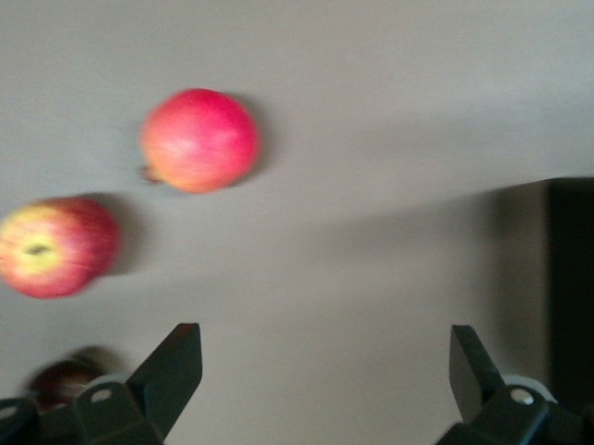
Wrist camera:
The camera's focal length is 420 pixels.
The gripper lines up with the apple by moving to the left.
Horizontal side of the fingertips where the small dark fruit located at (66, 380) appears: left
The answer for where the apple is vertically in the image relative to the small dark fruit located at (66, 380) is up.
